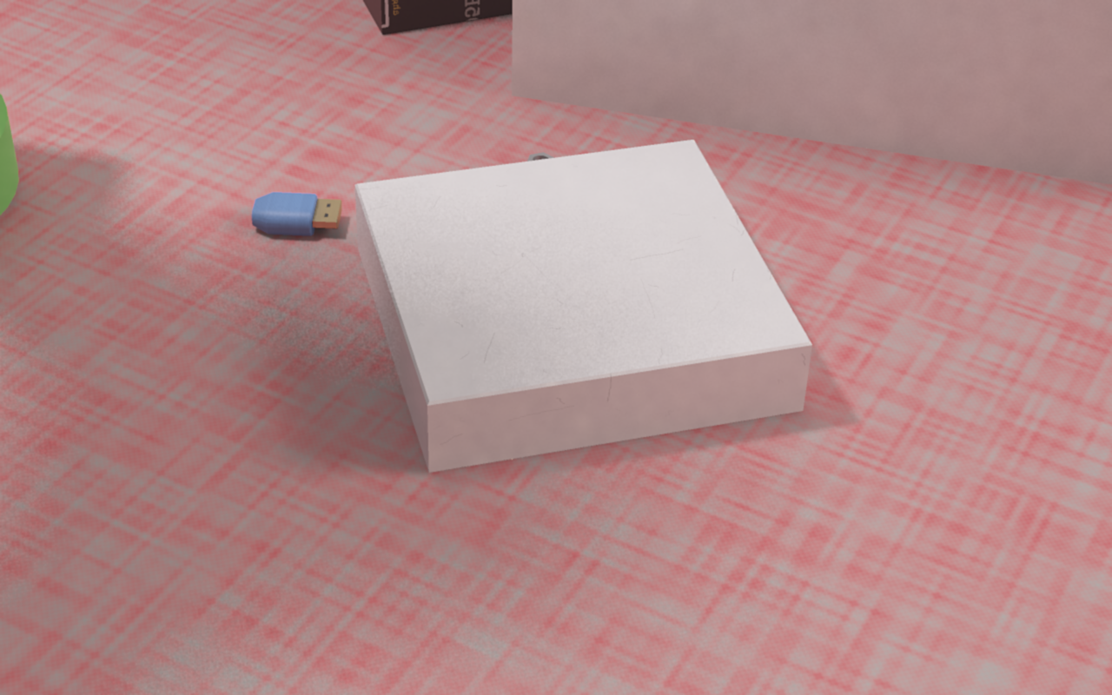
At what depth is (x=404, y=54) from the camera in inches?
31.61

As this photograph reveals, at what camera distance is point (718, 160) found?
74.9cm

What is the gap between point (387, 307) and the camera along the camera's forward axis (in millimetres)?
644

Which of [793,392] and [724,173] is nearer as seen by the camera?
[793,392]

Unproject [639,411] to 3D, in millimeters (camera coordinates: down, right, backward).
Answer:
(20, 26, -617)

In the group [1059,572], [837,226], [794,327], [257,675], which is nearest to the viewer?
[257,675]

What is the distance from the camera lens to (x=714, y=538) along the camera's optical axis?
591mm

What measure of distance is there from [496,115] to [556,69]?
0.030m

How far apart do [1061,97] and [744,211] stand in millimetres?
125

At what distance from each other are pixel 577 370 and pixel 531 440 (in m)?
0.027

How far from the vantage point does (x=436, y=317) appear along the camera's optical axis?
0.623 m

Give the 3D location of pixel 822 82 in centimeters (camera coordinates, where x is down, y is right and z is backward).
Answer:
(-10.1, 10.2, -74.4)

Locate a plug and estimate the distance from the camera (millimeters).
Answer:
(294,213), 698 millimeters

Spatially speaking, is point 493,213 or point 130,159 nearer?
point 493,213

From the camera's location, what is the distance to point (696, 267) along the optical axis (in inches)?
25.47

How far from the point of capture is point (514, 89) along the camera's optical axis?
77.8cm

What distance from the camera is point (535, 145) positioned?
0.753m

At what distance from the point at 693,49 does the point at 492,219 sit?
0.433 feet
